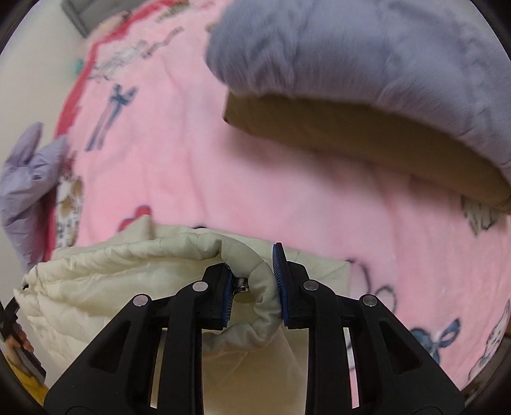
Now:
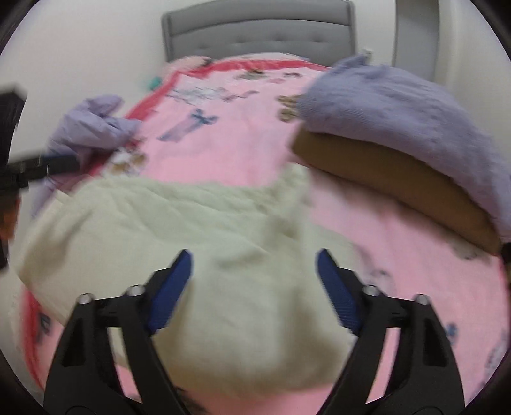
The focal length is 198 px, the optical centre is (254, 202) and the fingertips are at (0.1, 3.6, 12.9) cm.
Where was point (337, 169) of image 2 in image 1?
[307, 141]
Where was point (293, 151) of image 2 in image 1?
[227, 122]
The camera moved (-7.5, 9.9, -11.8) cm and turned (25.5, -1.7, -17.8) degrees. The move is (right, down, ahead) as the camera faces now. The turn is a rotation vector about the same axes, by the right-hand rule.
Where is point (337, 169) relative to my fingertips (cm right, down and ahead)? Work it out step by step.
In image 1: (307, 141)
Lens distortion: small
Without the rotation = (307, 141) rotated by (-25.5, 1.7, 17.8) degrees = (315, 250)
Parallax in y = 250 - 169 = 81 px
Pixels from centre = 250 - 202 = 48 px
Depth = (focal length * move down - pixels from centre * move ahead) / parallax = (198 * 9.9 - 48 * (-11.8)) / 81 = (1960.2 - (-566.4)) / 81 = 2526.6 / 81 = 31.2 cm
Right of the camera ≈ 14.1 cm
Down from the camera ≈ -5.5 cm
From the fingertips = (right, down, depth) - fingertips = (14.1, -5.5, 31.2) - (0.1, 3.6, 12.9) = (14.0, -9.1, 18.3) cm
Would the fingertips close on that exact spot? no
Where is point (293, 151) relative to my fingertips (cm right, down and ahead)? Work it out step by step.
In image 1: (227, 122)
Lens distortion: small
Without the rotation = (227, 122) rotated by (-25.5, 1.7, 17.8) degrees = (245, 210)
Parallax in y = 210 - 151 = 59 px
Pixels from centre = 210 - 202 = 8 px
Depth = (focal length * move down - pixels from centre * move ahead) / parallax = (198 * 9.9 - 8 * (-11.8)) / 59 = (1960.2 - (-94.4)) / 59 = 2054.6 / 59 = 34.8 cm
Right of the camera ≈ 7.1 cm
Down from the camera ≈ -9.3 cm
From the fingertips = (right, down, depth) - fingertips = (7.1, -9.3, 34.8) - (0.1, 3.6, 12.9) = (7.0, -12.9, 21.9) cm
Would the fingertips close on that exact spot? no
